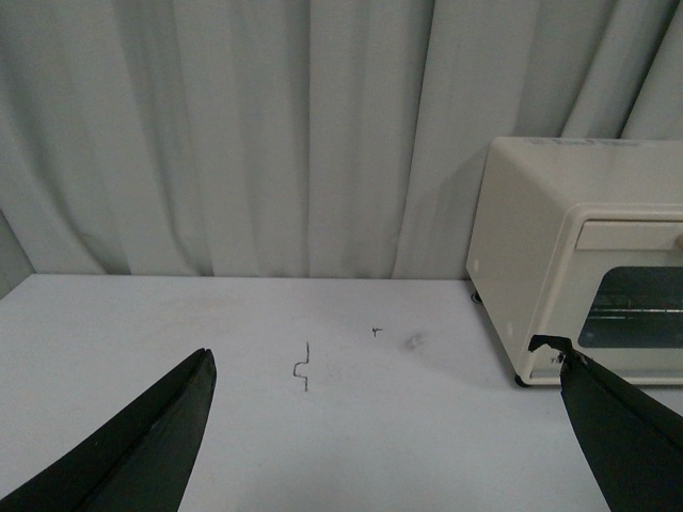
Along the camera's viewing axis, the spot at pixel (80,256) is 55 centimeters out.
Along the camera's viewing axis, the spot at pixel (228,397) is 41 centimeters out.
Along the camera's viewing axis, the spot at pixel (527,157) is 41 centimeters out.
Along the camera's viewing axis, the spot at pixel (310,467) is 35 centimeters out.
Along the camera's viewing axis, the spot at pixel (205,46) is 40 centimeters out.
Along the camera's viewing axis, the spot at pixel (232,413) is 39 centimeters out.
